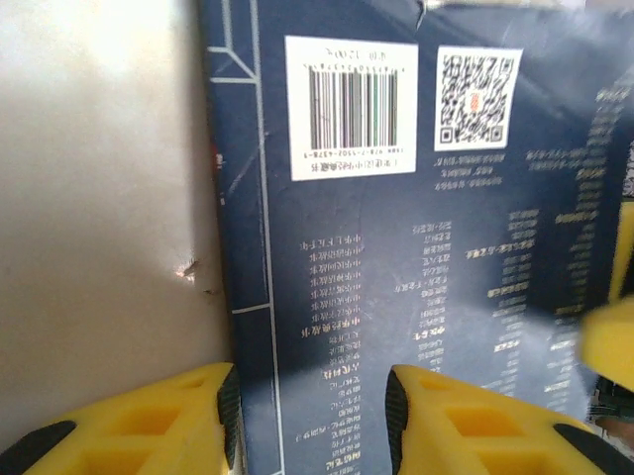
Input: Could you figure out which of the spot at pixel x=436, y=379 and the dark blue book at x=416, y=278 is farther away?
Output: dark blue book at x=416, y=278
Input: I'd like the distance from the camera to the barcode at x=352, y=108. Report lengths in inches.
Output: 3.3
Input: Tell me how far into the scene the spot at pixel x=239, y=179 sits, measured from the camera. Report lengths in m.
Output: 0.078
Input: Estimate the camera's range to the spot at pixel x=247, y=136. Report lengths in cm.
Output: 7.7
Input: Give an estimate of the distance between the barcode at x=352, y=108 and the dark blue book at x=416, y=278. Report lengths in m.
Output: 0.047
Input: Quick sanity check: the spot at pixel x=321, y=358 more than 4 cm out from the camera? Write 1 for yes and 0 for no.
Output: 1
